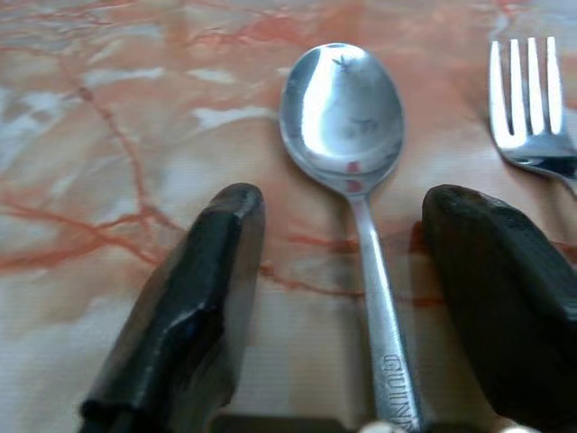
Which is farther out, point (x=438, y=157) or point (x=334, y=29)?
=> point (x=334, y=29)
Estimate the distance from the camera to point (x=53, y=215). Give it in centimeters. No need to be exact. Just the number.
=> 11
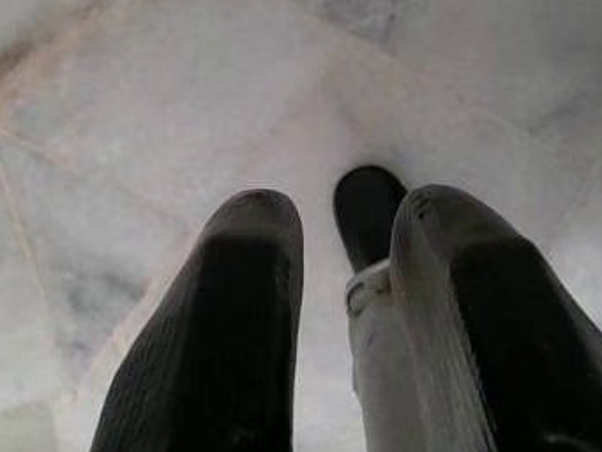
Estimate the distance from the camera to point (x=64, y=46). Give it in centimeters. No need to be exact. Just the number.
=> 68
